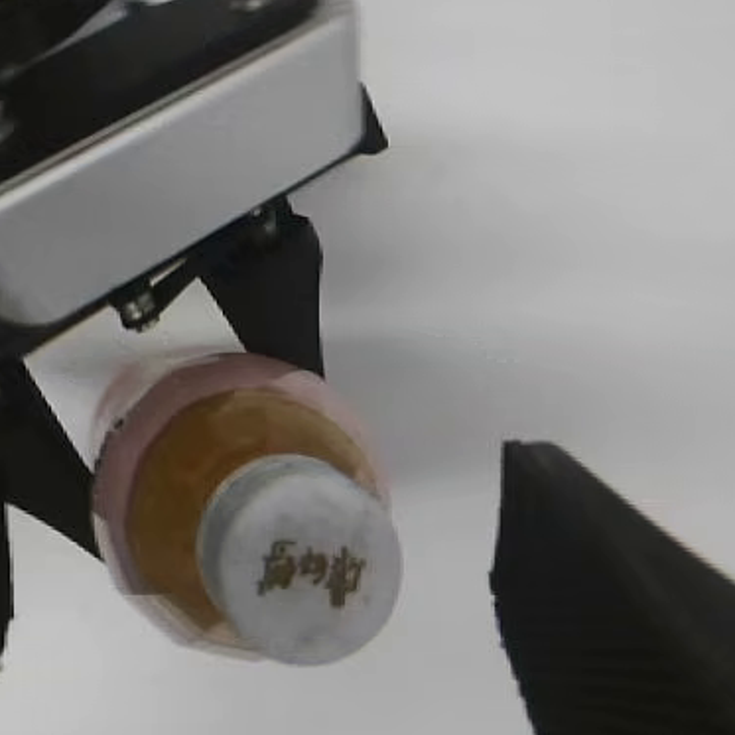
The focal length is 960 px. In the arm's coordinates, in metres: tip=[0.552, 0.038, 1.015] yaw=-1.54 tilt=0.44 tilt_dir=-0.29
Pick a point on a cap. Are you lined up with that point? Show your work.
Cap: at (296, 568)
Spot straight below the gripper: (223, 470)
Offset right in the image ≈ 0.010 m
Offset up in the image ≈ -0.013 m
Image right, in the arm's axes = (cos(yaw), sin(yaw)) = (cos(-1.54), sin(-1.54)) = (0.031, -1.000)
Image up, in the arm's axes = (-sin(yaw), cos(yaw)) = (1.000, 0.031)
Move = offset right · image right + offset up · image up = 0.010 · (0.031, -1.000) + (-0.013) · (1.000, 0.031) = (-0.013, -0.010) m
Target = tip + move = (0.552, 0.038) + (-0.013, -0.010) = (0.539, 0.028) m
Distance to move = √((-0.013)² + (-0.010)²) = 0.016 m
Lined up (within 0.02 m)? 0.016 < 0.02, so yes
